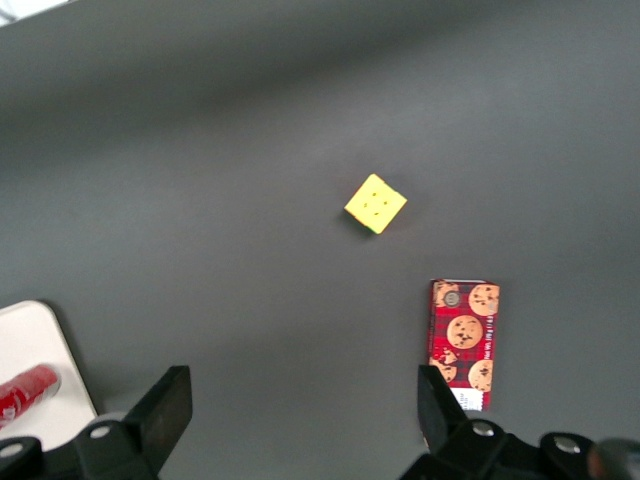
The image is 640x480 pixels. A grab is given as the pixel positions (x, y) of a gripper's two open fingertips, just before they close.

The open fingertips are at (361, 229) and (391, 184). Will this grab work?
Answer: Yes

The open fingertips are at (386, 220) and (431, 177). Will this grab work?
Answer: No

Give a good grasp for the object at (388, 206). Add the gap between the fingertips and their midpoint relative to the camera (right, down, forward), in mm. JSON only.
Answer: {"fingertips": [[350, 186], [394, 222]], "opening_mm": 77, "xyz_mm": [65, -48, 521]}

